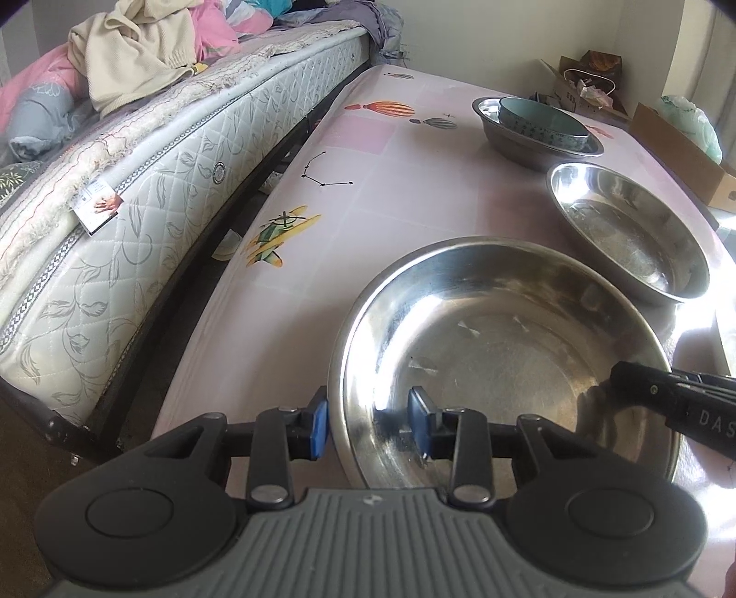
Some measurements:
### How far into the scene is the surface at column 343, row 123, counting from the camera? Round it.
Around 38 centimeters.

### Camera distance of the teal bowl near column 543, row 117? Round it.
Around 35 centimeters.

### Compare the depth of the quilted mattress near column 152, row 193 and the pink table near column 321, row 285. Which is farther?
The quilted mattress.

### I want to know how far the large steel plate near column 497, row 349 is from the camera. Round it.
Around 19 centimeters.

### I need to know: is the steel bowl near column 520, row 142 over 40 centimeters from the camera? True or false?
False.

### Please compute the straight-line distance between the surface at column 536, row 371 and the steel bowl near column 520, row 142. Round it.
Around 26 centimeters.

